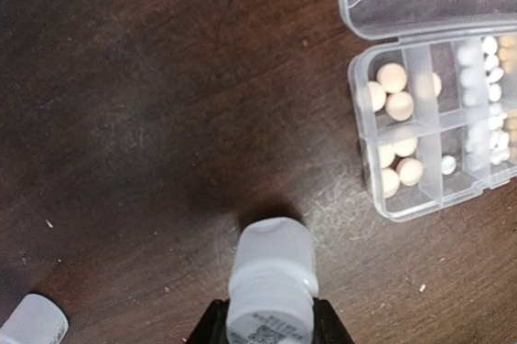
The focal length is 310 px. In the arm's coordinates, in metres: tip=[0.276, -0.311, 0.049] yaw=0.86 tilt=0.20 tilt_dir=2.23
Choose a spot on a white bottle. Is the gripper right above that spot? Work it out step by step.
White bottle: pixel (273, 281)
Going straight down, the gripper lands at: (269, 315)
Offset right in the picture ≈ 0.001 m
Offset up in the picture ≈ 0.019 m
Picture right, in the arm's axes = (cos(yaw), sin(yaw)) = (cos(0.86), sin(0.86)) = (0.652, 0.758)
Picture up, in the arm's axes = (-sin(yaw), cos(yaw)) = (-0.758, 0.652)
Move = offset right × picture right + offset up × picture up = 0.001 × (0.652, 0.758) + 0.019 × (-0.758, 0.652) = (-0.014, 0.013) m
Goal = tip + move = (0.276, -0.311) + (-0.014, 0.013) = (0.262, -0.298) m
Length of the move = √((-0.014)² + 0.013²) = 0.019 m
Lined up (within 0.02 m)? 0.019 < 0.02, so yes
